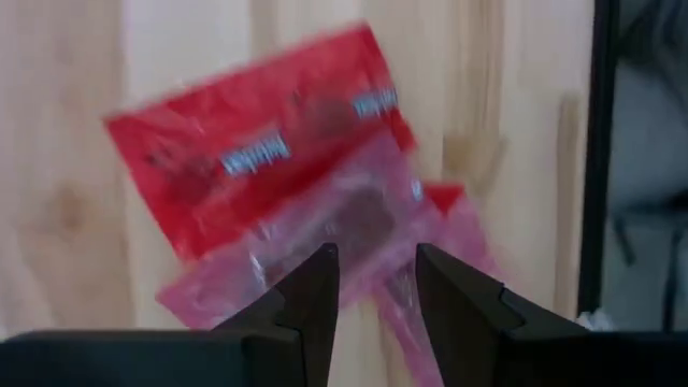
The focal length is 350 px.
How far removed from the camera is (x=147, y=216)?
0.428ft

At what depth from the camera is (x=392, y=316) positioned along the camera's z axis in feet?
0.542

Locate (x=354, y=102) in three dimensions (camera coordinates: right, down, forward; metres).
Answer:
(0.003, -0.040, 0.148)

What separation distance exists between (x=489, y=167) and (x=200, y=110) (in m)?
0.141

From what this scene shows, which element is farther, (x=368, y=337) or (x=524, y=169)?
(x=524, y=169)

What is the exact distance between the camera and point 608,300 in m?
0.226

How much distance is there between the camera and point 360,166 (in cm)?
14.7

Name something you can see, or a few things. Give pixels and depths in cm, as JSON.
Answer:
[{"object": "red wrappers", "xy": [269, 171], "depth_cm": 13.8}]

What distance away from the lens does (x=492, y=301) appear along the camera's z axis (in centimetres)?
6.8

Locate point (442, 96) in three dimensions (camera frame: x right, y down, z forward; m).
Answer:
(0.046, -0.049, 0.168)

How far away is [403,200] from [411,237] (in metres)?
0.017

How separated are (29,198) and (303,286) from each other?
0.360ft

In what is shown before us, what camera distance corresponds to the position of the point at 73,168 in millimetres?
121

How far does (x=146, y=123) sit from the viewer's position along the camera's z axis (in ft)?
0.416

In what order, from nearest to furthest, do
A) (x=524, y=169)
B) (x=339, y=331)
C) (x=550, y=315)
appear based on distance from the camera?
(x=550, y=315) < (x=339, y=331) < (x=524, y=169)

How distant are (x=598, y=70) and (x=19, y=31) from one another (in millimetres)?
269

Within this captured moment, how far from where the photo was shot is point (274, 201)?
0.457ft

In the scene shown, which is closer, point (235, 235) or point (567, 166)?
point (235, 235)
